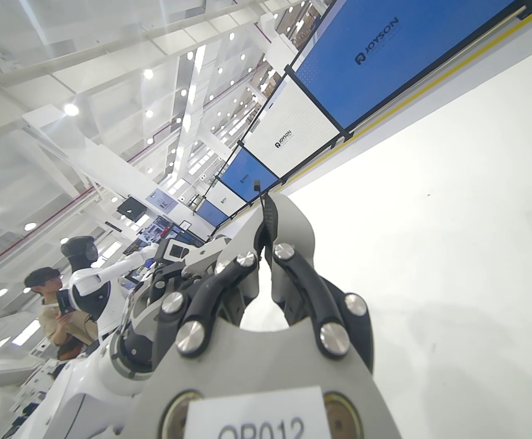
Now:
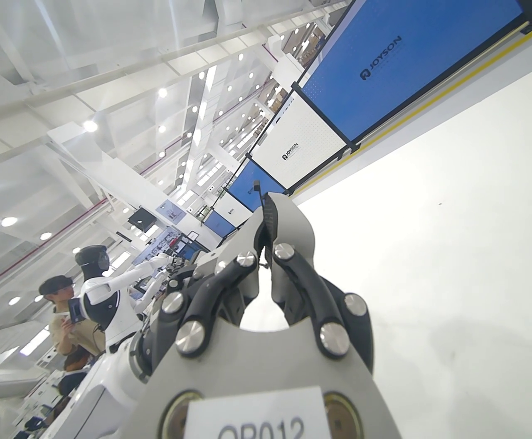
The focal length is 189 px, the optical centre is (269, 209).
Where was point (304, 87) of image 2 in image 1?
[297, 71]
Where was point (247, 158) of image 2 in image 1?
[239, 145]
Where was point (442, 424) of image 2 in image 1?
[425, 407]
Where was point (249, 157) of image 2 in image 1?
[241, 145]
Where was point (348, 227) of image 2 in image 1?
[340, 216]
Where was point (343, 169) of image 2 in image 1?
[336, 158]
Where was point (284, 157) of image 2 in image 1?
[277, 145]
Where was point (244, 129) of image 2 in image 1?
[236, 115]
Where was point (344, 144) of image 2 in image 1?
[337, 132]
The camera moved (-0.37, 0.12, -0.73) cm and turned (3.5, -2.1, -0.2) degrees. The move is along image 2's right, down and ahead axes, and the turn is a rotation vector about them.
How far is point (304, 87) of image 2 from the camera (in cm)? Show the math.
Same point in image 1: (297, 71)
Lens distortion: small
Without the rotation = (297, 71) rotated by (-3.5, 2.1, 0.2) degrees = (303, 87)
Disparity in x = 303 - 304 = -1 px, too small to triangulate
Estimated depth ≈ 213.6 cm
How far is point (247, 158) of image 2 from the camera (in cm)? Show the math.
Same point in image 1: (239, 145)
Lens distortion: small
Without the rotation = (239, 145) rotated by (-3.5, 2.1, 0.2) degrees = (247, 158)
Disparity in x = 247 - 247 = 0 px, too small to triangulate
Estimated depth ≈ 332.2 cm
